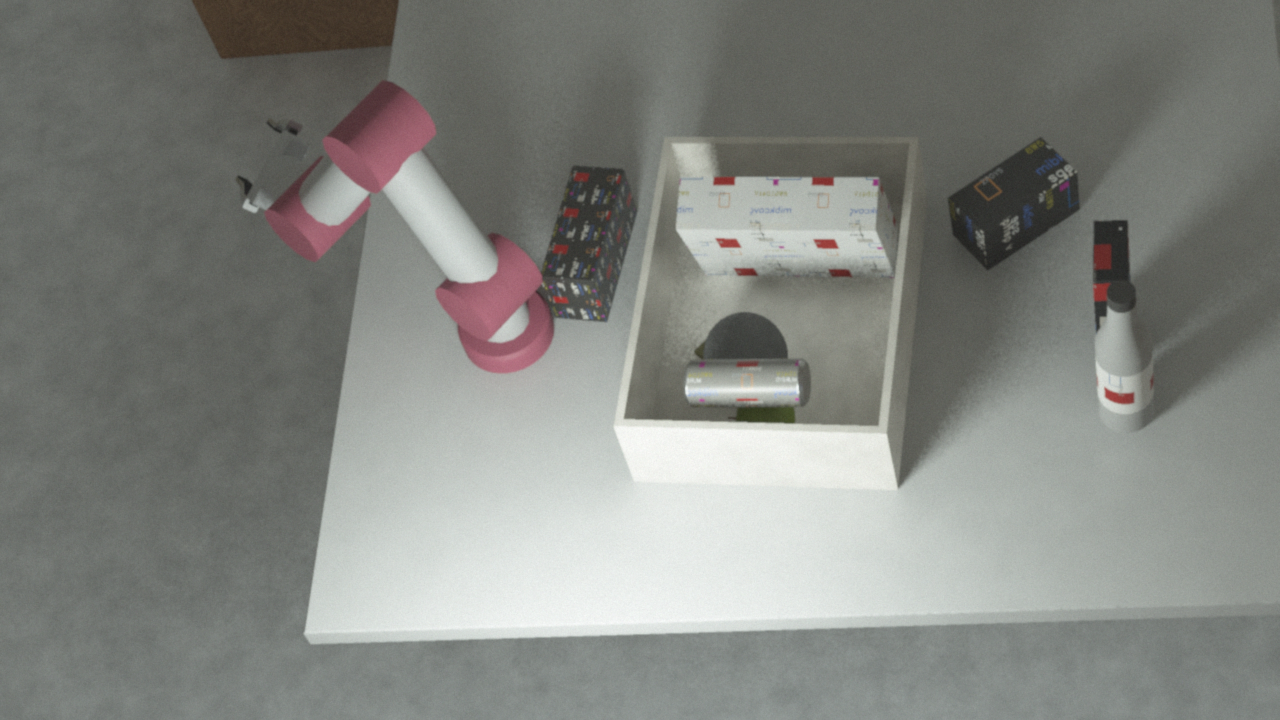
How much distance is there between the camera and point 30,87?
15.125 feet

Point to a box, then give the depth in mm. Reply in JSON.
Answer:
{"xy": [1014, 203], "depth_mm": 2805}

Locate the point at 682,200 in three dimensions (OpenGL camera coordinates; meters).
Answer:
(0.048, 0.180, -2.765)

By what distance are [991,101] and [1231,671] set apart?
1.021 metres

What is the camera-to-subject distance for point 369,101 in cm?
269.1

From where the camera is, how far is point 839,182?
2728 millimetres

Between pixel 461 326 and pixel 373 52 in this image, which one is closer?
pixel 461 326

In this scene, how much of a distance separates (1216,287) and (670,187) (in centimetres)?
63.9

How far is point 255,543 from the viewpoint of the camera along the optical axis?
12.975ft

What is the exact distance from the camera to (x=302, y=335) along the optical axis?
416.8 cm

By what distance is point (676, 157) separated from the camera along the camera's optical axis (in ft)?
9.552

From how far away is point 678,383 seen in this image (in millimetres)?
2843

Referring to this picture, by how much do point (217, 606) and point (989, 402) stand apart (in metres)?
1.603

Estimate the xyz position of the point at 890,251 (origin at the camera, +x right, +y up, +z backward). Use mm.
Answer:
(288, 125, -2821)

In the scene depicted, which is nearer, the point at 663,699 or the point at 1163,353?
the point at 1163,353

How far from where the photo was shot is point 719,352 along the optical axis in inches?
110.29

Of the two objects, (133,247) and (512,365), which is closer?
(512,365)

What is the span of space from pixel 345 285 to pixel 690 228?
5.121 feet
